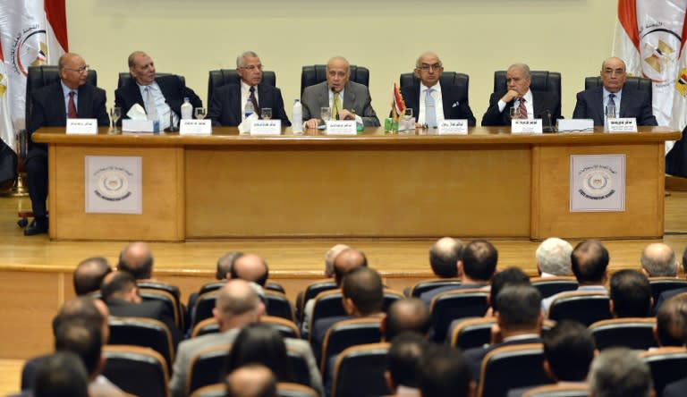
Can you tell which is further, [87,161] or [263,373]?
[87,161]

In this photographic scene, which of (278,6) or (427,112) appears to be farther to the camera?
(278,6)

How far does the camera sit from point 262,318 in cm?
792

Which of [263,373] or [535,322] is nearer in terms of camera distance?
[263,373]

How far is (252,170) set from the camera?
550 inches

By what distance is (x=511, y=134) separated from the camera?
44.9 ft

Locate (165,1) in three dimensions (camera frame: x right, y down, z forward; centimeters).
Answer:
(-163, -180, 1959)

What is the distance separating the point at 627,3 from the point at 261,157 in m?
6.05

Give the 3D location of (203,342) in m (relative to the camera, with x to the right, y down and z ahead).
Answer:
(-0.48, 0.49, 7.36)

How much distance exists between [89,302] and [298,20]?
41.8 ft

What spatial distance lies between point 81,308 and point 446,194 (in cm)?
727

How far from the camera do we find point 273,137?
13.6 metres

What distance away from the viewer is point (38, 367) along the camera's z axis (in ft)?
18.6

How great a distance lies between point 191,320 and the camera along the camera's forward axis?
9.28 metres

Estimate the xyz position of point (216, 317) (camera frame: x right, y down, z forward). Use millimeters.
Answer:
(-444, 419, 7512)

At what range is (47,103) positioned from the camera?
1523cm

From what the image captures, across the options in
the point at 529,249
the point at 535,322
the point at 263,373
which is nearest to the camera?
the point at 263,373

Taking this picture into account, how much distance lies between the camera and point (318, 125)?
1444 centimetres

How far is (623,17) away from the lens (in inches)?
751

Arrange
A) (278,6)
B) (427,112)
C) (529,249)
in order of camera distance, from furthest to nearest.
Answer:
1. (278,6)
2. (427,112)
3. (529,249)

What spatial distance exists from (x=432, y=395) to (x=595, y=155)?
8253 mm

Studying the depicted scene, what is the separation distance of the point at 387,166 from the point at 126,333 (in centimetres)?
620

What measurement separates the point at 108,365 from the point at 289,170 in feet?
22.4
